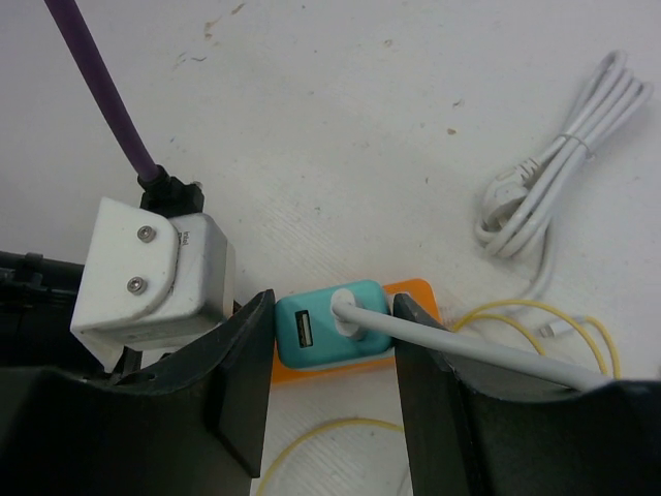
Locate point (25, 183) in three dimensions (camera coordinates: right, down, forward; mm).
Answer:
(-304, -69, 388)

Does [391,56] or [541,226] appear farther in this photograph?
[391,56]

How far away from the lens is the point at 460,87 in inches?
13.36

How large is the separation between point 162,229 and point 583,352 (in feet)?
0.877

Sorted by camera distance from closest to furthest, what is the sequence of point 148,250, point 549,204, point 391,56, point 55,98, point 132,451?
point 132,451 → point 148,250 → point 549,204 → point 391,56 → point 55,98

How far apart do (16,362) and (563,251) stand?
32.2 centimetres

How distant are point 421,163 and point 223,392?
280 millimetres

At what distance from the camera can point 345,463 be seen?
271mm

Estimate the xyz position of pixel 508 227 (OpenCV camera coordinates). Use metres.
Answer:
(0.110, -0.017, 0.262)

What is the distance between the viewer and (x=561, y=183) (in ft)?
0.861

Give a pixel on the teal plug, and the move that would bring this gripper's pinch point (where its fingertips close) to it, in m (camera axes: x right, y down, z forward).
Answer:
(328,333), offset (-0.002, 0.008, -0.015)

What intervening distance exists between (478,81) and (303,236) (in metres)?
0.196

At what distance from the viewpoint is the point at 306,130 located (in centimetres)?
35.2

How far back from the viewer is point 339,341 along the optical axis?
13.4cm

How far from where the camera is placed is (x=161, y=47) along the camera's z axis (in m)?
0.411

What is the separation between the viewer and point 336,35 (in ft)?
1.238

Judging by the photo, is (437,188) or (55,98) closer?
(437,188)

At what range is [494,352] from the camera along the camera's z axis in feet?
0.292
